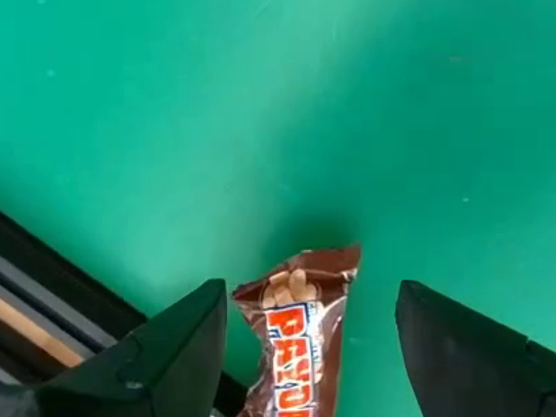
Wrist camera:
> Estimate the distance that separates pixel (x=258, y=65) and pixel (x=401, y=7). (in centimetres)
approx 4.5 centimetres
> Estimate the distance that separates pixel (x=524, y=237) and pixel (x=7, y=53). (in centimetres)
approx 19.0 centimetres
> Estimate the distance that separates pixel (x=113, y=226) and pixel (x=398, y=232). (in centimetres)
approx 10.8 centimetres
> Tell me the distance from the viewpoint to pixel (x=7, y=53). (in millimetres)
157 millimetres.
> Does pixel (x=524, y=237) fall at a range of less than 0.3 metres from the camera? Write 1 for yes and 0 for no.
1
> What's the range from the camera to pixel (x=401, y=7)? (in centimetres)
Roughly 13.0 centimetres from the viewpoint.
